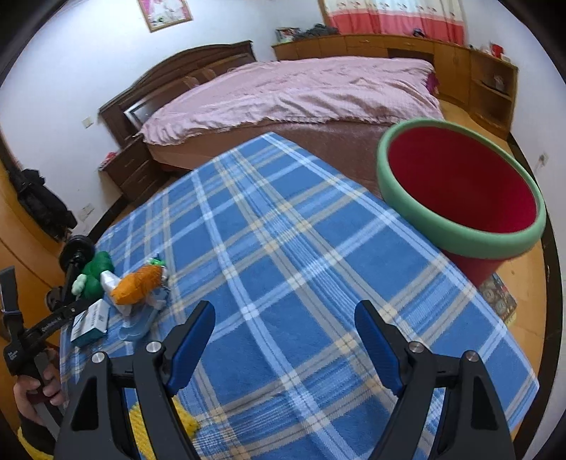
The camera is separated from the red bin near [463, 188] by 27 cm.
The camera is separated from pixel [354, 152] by 60 cm.
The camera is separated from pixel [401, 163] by 27 cm.
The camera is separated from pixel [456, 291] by 13 cm.
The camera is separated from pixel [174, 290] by 21 cm.
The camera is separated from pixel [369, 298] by 15 cm.
